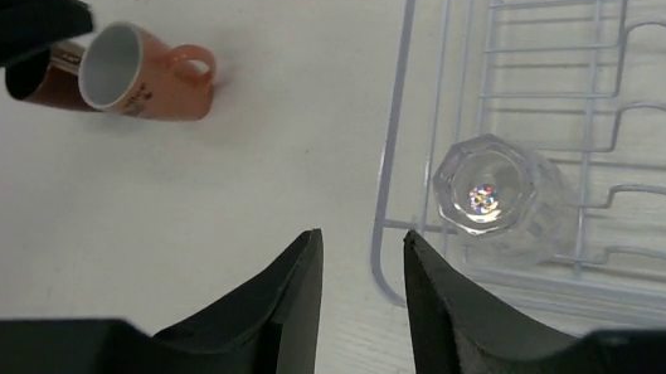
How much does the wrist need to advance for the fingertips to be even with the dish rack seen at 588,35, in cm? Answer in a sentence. The approach-axis offset between the TCP and the dish rack seen at 588,35 is 17.4 cm.
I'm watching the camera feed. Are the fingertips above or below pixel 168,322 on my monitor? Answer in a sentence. The fingertips appear above pixel 168,322 in the picture.
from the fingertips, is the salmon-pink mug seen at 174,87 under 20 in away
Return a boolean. true
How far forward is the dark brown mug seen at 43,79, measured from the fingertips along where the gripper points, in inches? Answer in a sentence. The approach-axis offset between the TCP and the dark brown mug seen at 43,79 is 10.0 in.
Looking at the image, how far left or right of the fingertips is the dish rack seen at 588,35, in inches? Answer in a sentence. The left-right offset of the dish rack seen at 588,35 with respect to the end effector is 5.4 in to the right.
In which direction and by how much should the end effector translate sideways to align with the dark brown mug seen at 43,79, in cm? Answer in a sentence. The off-center distance of the dark brown mug seen at 43,79 from the gripper centerline is 28.1 cm to the left.
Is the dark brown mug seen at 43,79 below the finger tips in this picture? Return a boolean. False.
